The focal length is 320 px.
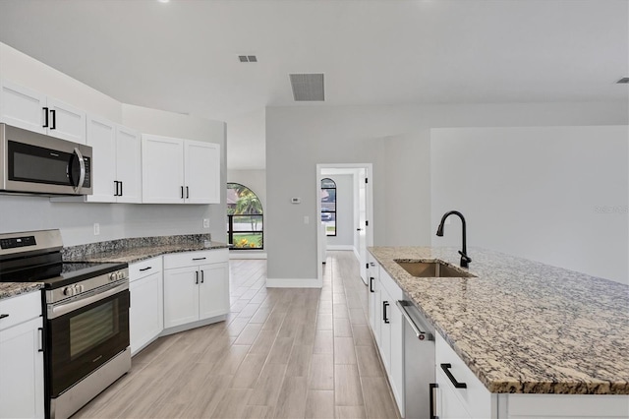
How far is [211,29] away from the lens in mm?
3080

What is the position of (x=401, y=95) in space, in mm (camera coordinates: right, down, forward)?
(1320, -1723, 4914)

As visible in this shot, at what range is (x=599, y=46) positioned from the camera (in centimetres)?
352

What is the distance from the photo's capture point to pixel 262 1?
105 inches

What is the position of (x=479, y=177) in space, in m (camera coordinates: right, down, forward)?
(2.36, -0.46, 4.63)

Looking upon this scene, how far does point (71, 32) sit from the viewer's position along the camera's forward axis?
10.4 ft

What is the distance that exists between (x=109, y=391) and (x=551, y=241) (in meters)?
5.40

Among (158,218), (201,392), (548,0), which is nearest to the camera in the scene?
(201,392)

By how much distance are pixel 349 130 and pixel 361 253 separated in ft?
7.63

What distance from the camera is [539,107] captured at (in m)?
5.21

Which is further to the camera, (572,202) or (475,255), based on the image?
(572,202)

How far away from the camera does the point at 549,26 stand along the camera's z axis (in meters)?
3.08

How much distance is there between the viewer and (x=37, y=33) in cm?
318

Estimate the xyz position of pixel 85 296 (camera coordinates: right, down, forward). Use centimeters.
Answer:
(-146, 56, 207)

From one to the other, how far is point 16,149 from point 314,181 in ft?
12.5

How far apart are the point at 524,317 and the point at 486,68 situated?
150 inches

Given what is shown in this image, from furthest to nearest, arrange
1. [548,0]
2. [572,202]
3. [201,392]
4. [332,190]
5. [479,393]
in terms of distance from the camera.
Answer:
1. [332,190]
2. [572,202]
3. [548,0]
4. [201,392]
5. [479,393]

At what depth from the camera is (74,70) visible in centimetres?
394

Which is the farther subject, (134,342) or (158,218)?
(158,218)

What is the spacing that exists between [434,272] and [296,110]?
3.76 m

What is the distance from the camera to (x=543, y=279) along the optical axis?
5.61 ft

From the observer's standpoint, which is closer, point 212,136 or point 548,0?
point 548,0

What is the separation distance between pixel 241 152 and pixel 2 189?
625 cm
